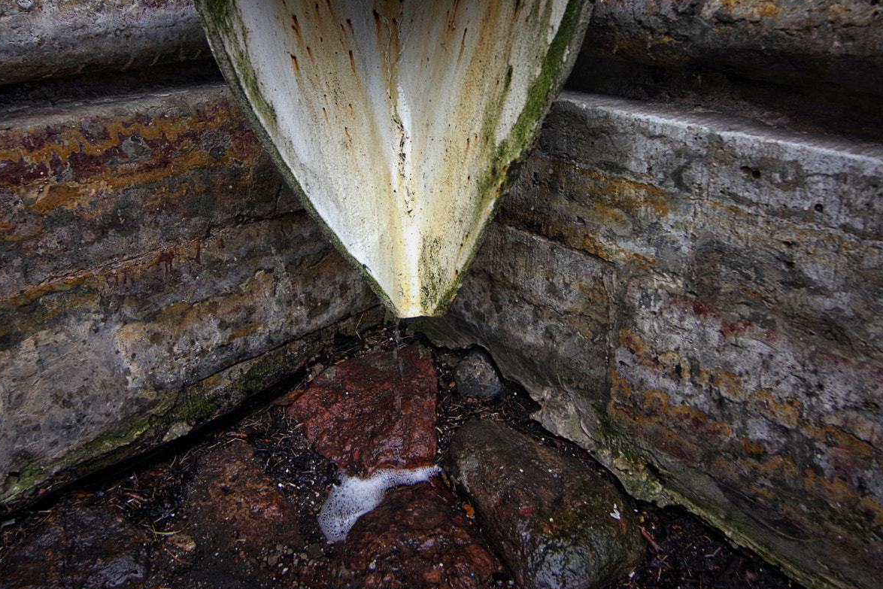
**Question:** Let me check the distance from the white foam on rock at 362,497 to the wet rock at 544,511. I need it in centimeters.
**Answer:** About 11.1 centimeters.

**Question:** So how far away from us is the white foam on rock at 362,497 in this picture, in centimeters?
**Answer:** Estimated at 50.8 centimeters.

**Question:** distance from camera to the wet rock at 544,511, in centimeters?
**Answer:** About 46.7 centimeters from the camera.

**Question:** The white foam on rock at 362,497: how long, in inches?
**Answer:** 3.0 inches end to end.

